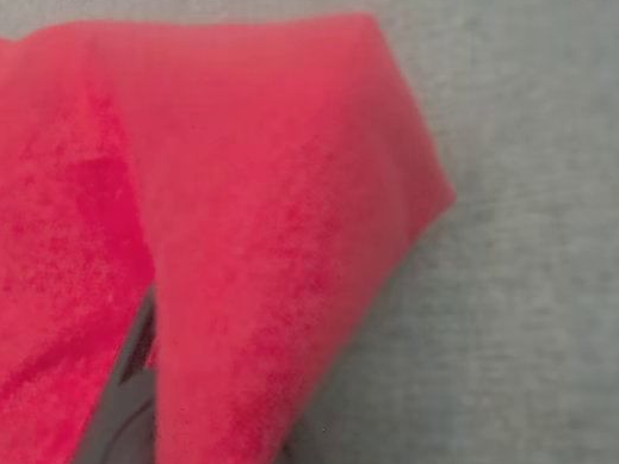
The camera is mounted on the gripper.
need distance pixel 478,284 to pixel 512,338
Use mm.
Roughly 9 millimetres.
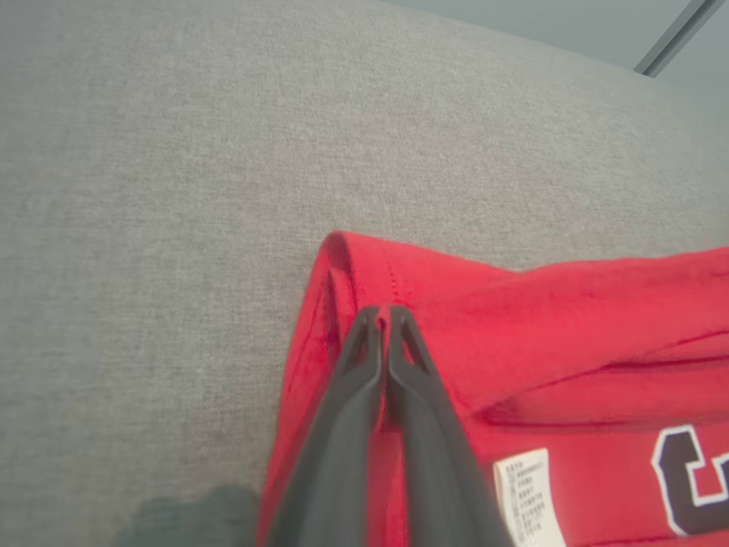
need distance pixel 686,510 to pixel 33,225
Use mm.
Roughly 253 millimetres.
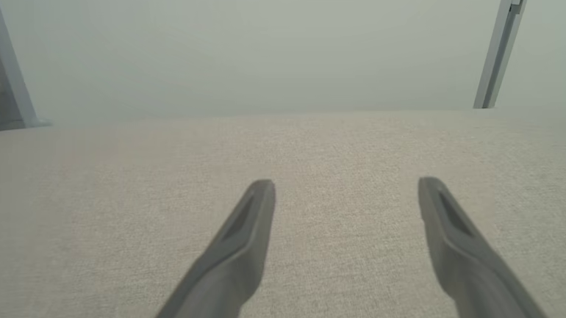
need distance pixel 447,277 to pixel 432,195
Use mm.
Roughly 21 millimetres.
